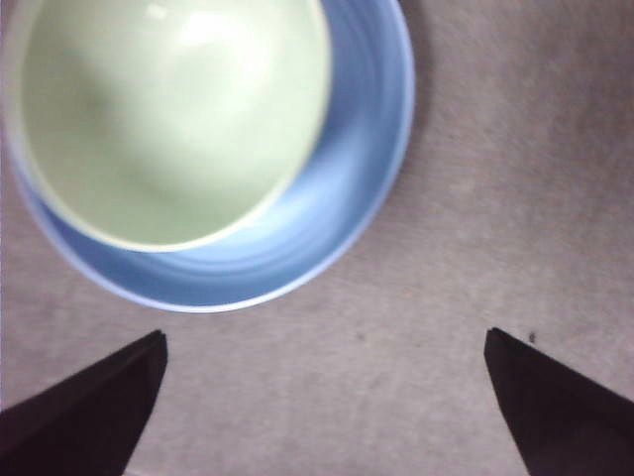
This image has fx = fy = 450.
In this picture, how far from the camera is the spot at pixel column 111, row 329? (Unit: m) 0.257 meters
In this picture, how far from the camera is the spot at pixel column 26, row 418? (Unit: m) 0.079 meters
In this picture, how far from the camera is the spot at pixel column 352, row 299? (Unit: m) 0.232 meters
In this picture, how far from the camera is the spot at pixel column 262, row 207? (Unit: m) 0.195 meters
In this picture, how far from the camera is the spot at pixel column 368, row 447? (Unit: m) 0.235 meters
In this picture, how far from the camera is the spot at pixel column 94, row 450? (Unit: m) 0.092 meters
